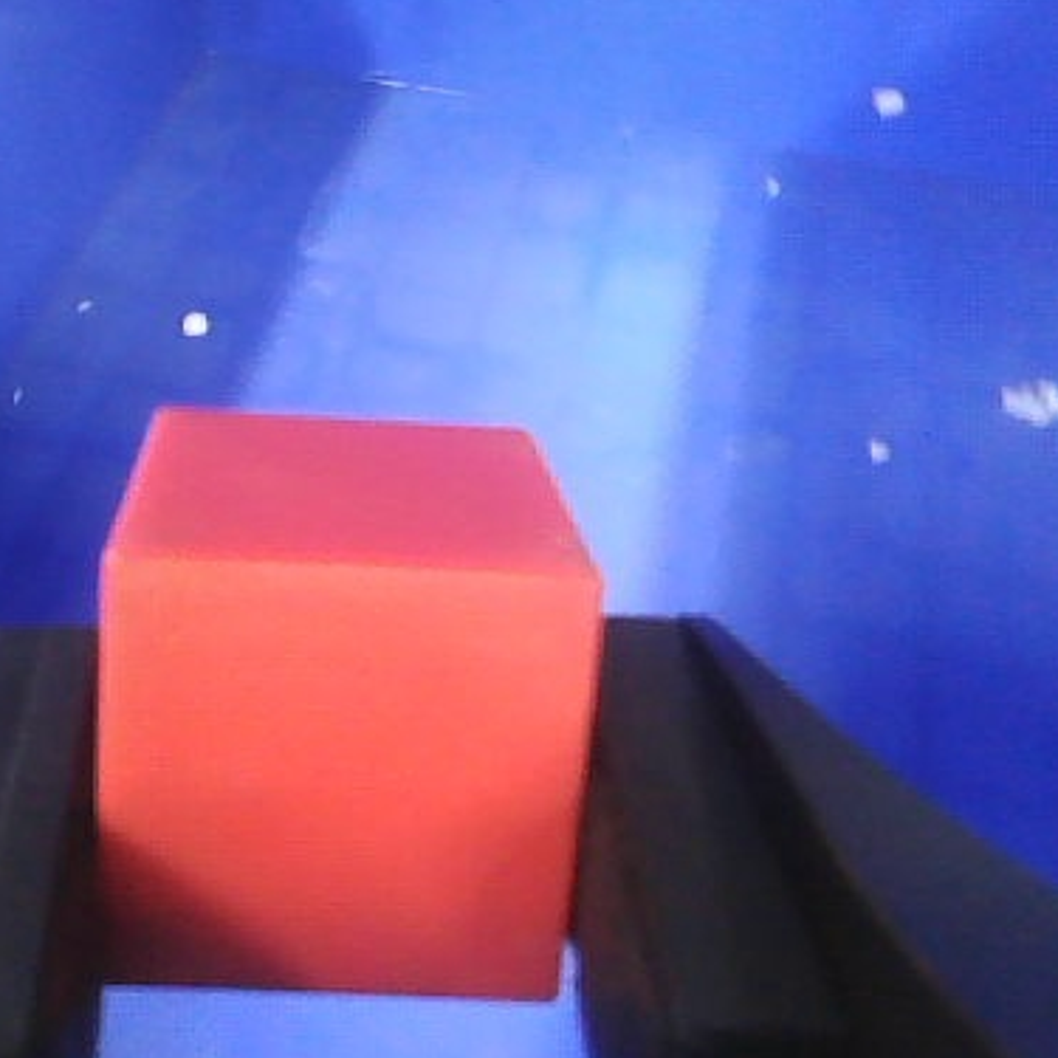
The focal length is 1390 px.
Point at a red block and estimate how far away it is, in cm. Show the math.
Location: (351, 627)
Opposite edges: (100, 693), (591, 713)
Span in the image = sqrt((591 - 100)**2 + (713 - 693)**2) = 491 px
Real span ~ 3.5 cm
Distance from the camera = focal length * real span / span in the image = 1390 * 3.5 / 491 = 9.9 cm
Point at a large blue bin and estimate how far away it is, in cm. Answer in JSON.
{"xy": [715, 97], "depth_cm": 45.0}
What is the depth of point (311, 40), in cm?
48.2
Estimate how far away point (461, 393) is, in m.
0.390
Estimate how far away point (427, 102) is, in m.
0.478
